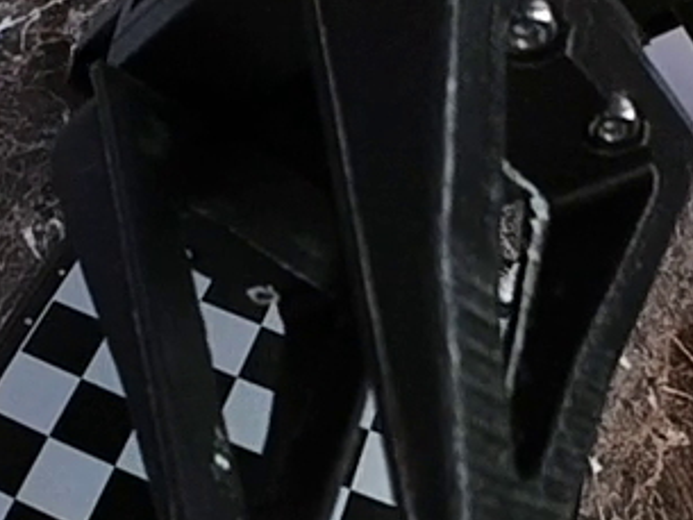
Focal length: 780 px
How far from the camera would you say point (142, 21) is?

11.1cm

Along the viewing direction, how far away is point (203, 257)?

12.7cm

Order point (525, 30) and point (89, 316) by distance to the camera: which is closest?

Point (525, 30)

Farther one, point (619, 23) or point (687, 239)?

Point (687, 239)

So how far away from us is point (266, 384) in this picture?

35.0cm

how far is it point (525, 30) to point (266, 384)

28.3cm

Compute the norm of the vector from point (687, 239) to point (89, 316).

40.8cm

